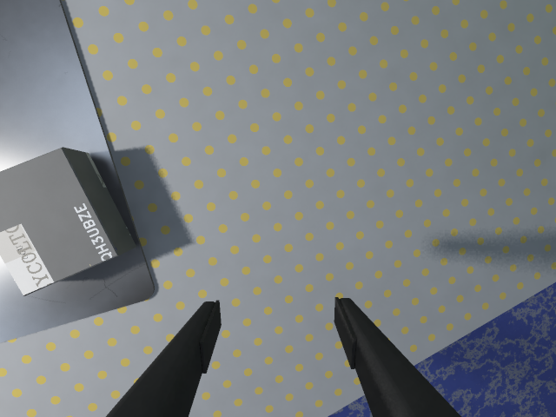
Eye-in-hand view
**What's the depth to the box @ (57, 219)?
1: 170 mm
2: 84 mm**
1

**What depth does the camera see point (1, 195) at?
1: 299 mm
2: 165 mm**
2

**Which of point (440, 131) and point (526, 389) is at the front, depth-wise?
1: point (526, 389)
2: point (440, 131)**
2

**How much distance separates the camera from point (102, 273)?
1: 203 mm
2: 285 mm**
1

**In this picture, how far from the camera is point (243, 190)?
1: 324 mm
2: 213 mm**
2

**Q: distance between the box @ (57, 219) and point (243, 190)?
1: 225 mm
2: 80 mm
3: 134 mm
4: 47 mm**
3

**From this vantage point, how far off is point (244, 371)?
1: 105 mm
2: 226 mm**
2

